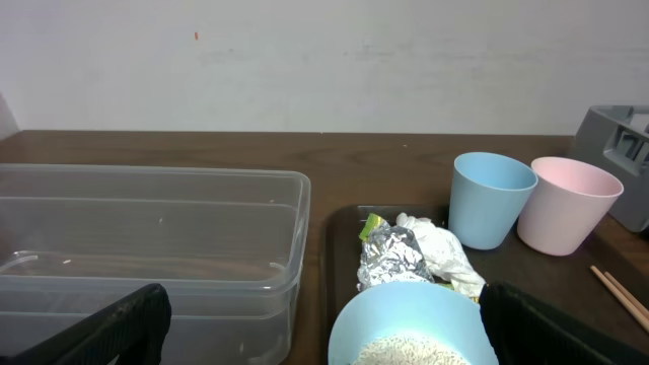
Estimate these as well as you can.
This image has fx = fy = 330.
so where's the cup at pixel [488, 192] relative to the camera? x, y, z please, in m, axes x right, y down, z forward.
0.147, 0.008, 0.299
How is the foil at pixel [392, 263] positioned relative to the camera? Give its x, y, z in m, where the axes are x right, y down, z forward.
0.059, 0.071, 0.294
